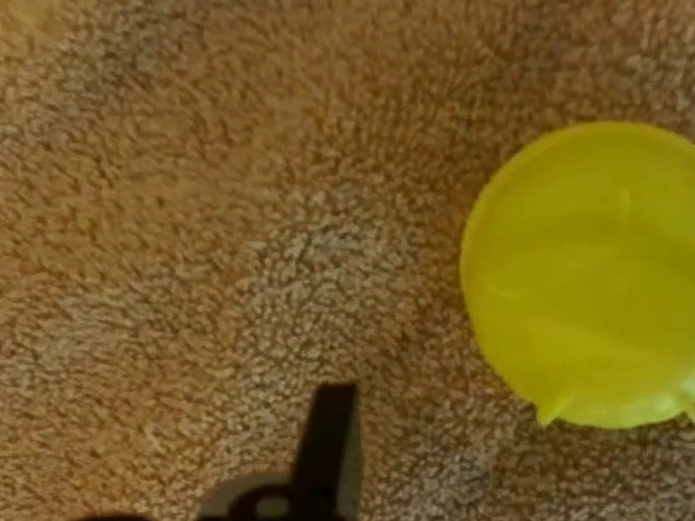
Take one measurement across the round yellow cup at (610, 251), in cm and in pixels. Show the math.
Real size ≈ 6.1 cm
Opposite edges: (610, 121), (610, 430)
Size in pixels = 430 − 121 = 309 px
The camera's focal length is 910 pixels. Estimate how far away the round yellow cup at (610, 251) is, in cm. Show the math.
Distance = focal length × real size ÷ size in pixels = 910 × 6.1 ÷ 309 = 18.0 cm
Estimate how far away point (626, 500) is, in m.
0.21
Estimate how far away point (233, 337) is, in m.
0.20
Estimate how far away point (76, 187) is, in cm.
19.8
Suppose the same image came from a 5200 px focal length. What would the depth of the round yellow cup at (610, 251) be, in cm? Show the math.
Distance = focal length × real size ÷ size in pixels = 5200 × 6.1 ÷ 309 = 102.7 cm
